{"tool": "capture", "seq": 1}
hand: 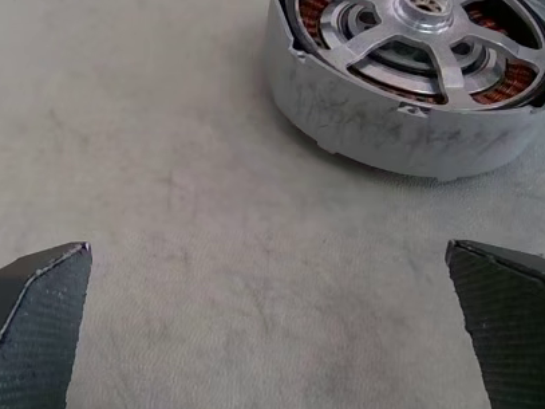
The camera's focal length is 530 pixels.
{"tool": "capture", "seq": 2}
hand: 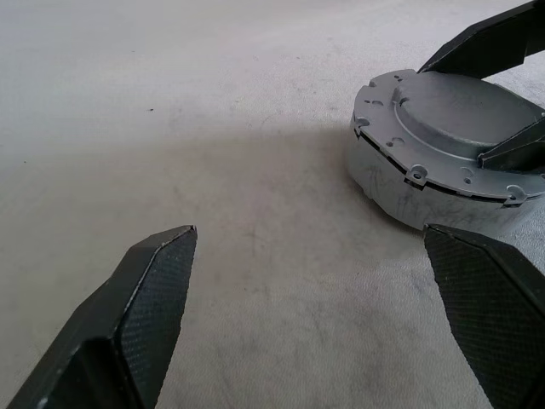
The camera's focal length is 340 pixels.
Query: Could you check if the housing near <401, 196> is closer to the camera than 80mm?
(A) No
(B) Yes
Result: (A) No
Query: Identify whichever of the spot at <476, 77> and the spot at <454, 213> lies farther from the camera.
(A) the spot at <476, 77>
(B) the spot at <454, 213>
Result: (A) the spot at <476, 77>
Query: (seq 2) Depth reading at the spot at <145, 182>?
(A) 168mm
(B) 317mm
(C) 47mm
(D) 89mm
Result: (A) 168mm
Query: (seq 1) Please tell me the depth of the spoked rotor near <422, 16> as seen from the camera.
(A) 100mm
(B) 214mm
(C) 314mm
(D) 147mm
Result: (D) 147mm
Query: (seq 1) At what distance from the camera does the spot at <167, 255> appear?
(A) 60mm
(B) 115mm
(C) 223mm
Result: (B) 115mm
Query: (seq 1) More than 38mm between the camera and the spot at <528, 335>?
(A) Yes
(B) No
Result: (A) Yes
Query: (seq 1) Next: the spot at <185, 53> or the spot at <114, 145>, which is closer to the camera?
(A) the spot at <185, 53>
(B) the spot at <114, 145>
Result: (B) the spot at <114, 145>
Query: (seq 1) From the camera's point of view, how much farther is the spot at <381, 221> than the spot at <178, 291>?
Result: 22mm.
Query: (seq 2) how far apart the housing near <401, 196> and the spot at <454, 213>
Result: 20mm.
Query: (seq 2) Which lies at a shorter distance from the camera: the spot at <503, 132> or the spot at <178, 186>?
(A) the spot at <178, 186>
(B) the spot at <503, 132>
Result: (B) the spot at <503, 132>
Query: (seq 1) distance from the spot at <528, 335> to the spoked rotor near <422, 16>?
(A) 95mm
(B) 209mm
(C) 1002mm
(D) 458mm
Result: (A) 95mm
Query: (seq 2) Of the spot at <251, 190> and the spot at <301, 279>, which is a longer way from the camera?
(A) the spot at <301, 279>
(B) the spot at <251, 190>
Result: (B) the spot at <251, 190>
